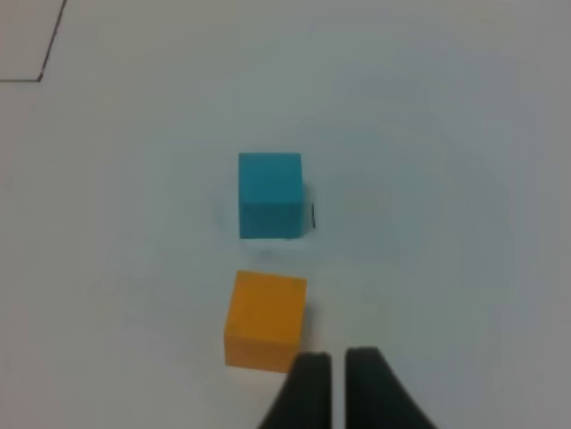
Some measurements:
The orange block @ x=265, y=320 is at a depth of 0.36 metres.
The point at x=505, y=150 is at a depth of 0.49 metres.
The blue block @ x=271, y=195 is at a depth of 0.41 metres.
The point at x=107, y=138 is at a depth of 0.48 metres.
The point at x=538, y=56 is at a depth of 0.56 metres.
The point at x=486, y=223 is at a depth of 0.45 metres.
